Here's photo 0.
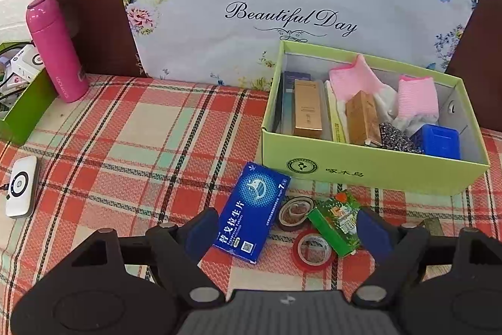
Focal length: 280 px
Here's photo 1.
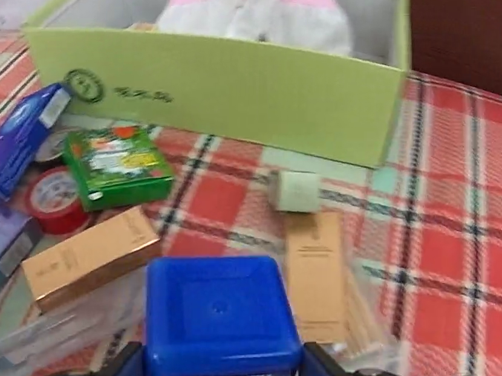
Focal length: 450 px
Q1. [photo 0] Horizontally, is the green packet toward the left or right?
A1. right

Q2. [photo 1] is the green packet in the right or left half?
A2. left

